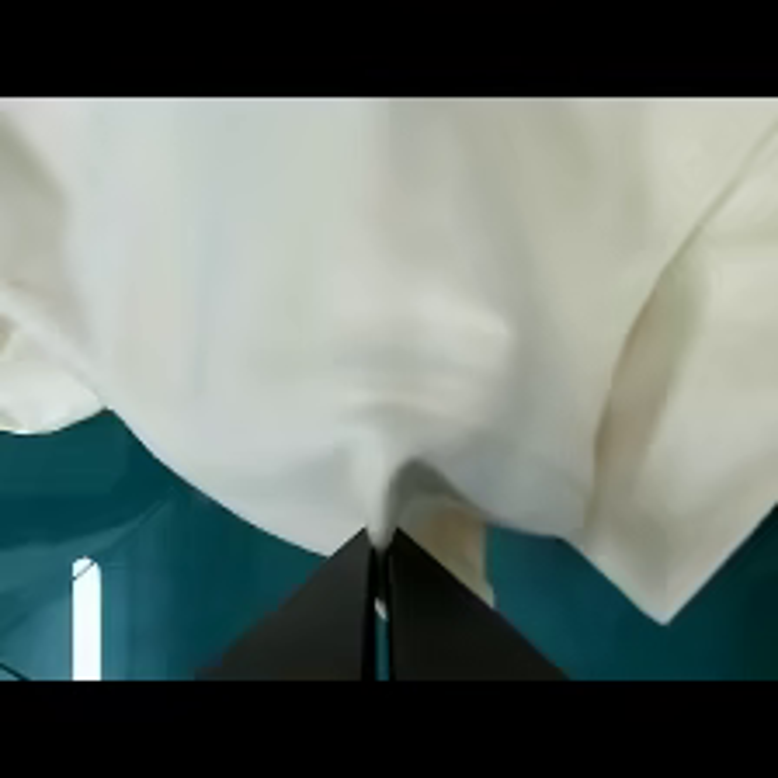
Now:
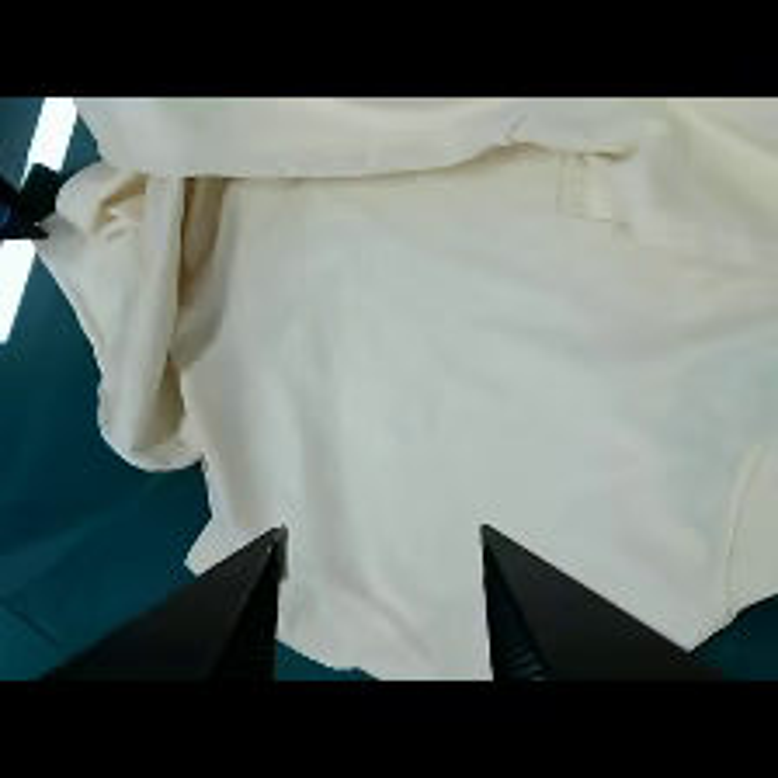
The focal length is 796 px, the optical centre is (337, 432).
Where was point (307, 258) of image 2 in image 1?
out of view
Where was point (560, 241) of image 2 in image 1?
out of view
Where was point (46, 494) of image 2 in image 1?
out of view
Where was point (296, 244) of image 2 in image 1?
out of view
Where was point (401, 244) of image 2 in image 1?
out of view
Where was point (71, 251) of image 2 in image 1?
out of view
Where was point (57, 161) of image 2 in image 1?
out of view
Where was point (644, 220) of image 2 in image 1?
out of view
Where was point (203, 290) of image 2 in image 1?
out of view
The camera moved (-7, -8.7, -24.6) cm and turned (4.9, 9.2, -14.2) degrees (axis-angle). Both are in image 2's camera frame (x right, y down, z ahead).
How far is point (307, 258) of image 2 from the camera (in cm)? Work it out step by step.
Same point in image 1: out of view, so can't triangulate
Depth ~ 51.7 cm
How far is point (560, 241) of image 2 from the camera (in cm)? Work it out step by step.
Same point in image 1: out of view, so can't triangulate
Depth ~ 44.8 cm
